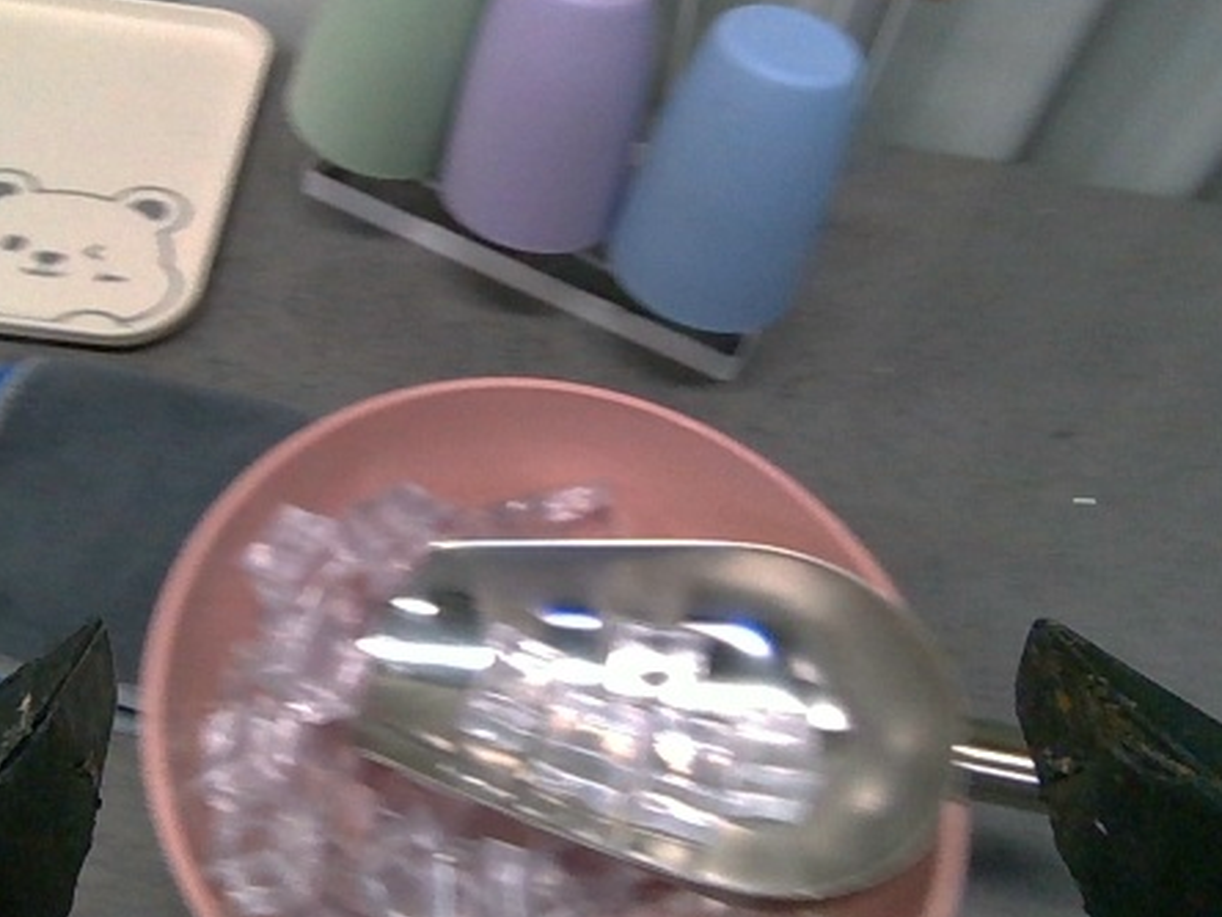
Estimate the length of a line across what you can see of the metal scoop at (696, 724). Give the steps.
True size: about 8.5 cm
Opposite edges: (689, 881), (706, 543)
Size in pixels = sqrt((706 - 689)^2 + (881 - 543)^2) = 338 px
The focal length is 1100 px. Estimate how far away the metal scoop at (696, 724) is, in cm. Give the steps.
Distance = focal length * true size / size in pixels = 1100 * 8.5 / 338 = 27.7 cm
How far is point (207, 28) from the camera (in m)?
0.629
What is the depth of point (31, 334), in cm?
45.1
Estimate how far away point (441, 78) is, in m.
0.437
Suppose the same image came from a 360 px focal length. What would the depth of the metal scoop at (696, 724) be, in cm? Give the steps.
Distance = focal length * true size / size in pixels = 360 * 8.5 / 338 = 9.1 cm
